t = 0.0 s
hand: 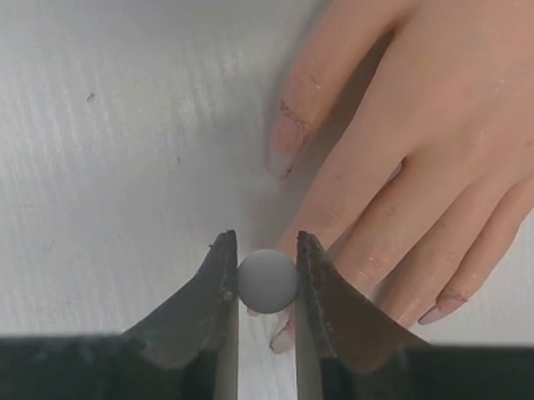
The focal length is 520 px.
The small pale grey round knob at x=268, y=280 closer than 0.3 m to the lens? yes
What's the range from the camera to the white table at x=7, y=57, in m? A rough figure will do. Somewhere near 0.17 m.
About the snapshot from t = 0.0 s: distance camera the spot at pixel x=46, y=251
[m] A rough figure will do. Somewhere near 0.19 m.
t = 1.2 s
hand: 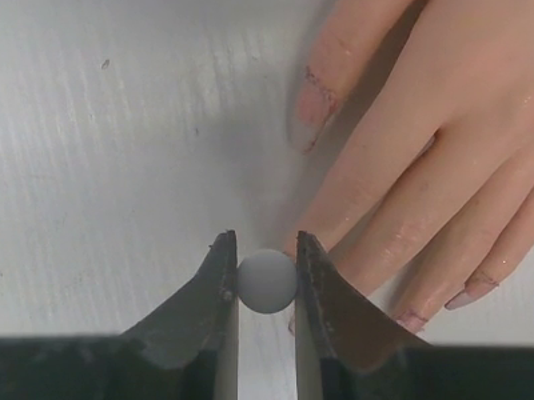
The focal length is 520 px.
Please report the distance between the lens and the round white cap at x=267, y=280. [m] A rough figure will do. Close to 0.13 m.
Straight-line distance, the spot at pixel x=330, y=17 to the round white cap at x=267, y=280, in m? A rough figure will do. Estimated: 0.07 m.
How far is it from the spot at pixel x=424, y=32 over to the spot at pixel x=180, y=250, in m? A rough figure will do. I'd say 0.11 m.
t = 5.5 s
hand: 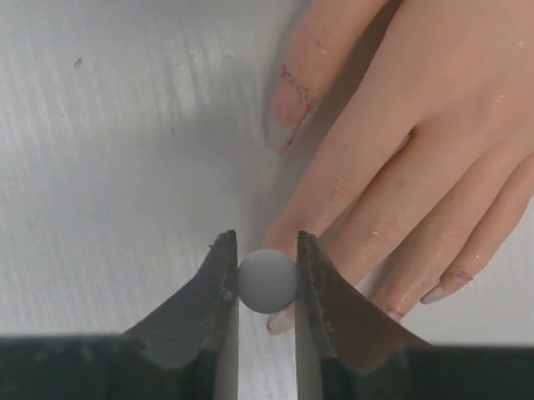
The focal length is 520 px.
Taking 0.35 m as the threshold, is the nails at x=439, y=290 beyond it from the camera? no
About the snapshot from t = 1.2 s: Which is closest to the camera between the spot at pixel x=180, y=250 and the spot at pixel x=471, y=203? Closer: the spot at pixel x=471, y=203
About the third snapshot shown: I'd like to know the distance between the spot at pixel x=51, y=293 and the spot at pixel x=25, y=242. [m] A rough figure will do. It comes to 0.02 m.
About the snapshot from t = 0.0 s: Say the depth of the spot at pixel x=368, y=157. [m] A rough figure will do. 0.15 m or so.
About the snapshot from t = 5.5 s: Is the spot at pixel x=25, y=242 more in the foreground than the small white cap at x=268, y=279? no
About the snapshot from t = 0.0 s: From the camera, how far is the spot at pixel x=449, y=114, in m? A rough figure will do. Depth: 0.14 m.
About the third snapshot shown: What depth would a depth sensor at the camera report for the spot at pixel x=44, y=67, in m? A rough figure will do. Somewhere near 0.16 m.
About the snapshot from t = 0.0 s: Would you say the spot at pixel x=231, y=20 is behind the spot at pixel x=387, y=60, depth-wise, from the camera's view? yes
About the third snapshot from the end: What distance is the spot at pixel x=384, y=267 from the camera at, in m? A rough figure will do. Estimated at 0.16 m.
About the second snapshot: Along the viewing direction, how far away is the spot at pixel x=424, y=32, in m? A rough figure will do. 0.13 m from the camera.
